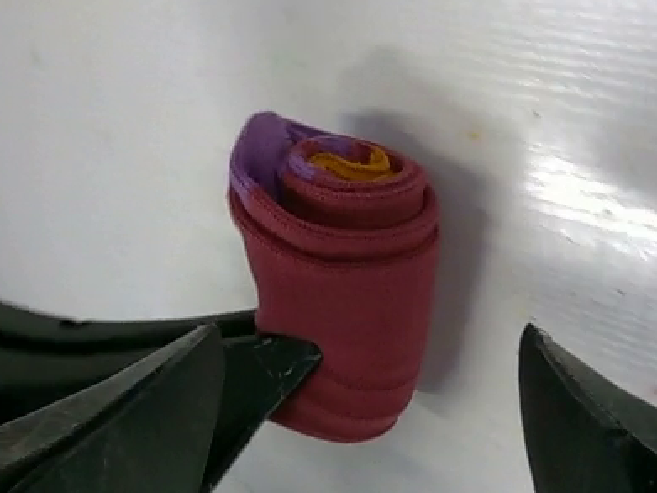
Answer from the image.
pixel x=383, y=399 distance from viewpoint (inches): 8.6
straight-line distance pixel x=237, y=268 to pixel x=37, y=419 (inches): 8.7
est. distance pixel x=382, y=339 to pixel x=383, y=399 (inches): 1.1
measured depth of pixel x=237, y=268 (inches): 12.4
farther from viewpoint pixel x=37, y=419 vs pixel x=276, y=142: pixel x=276, y=142
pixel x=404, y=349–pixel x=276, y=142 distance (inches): 3.0
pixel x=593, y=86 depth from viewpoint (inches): 6.5
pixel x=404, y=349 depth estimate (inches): 8.3
